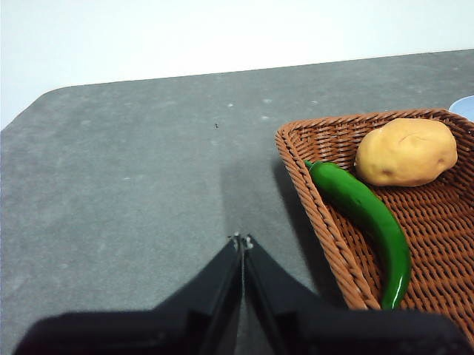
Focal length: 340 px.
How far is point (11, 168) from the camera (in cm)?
42.1
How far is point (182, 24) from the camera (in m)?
0.64
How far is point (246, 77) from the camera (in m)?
0.67
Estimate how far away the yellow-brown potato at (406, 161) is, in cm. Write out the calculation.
Physical span ≈ 6.4 cm
Opposite edges: (406, 118), (406, 186)
Apparent span = 186 − 118 = 68 px
Depth = focal length × physical span / apparent span = 340 × 6.4 / 68 = 32.0 cm
